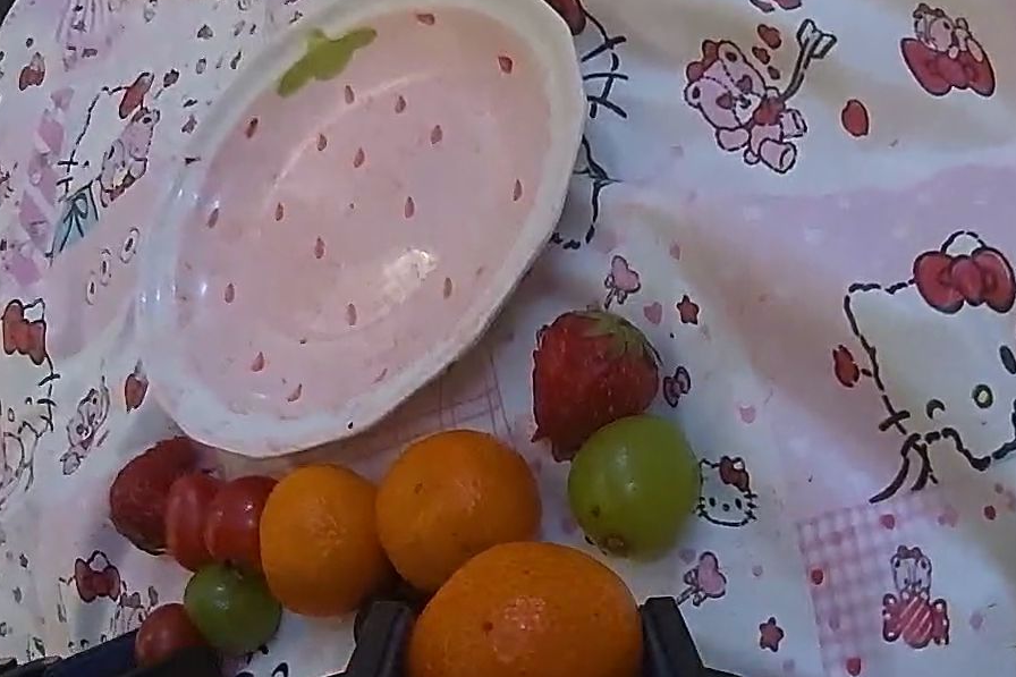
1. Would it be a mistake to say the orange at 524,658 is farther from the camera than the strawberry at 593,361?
yes
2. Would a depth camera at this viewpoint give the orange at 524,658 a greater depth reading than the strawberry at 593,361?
no
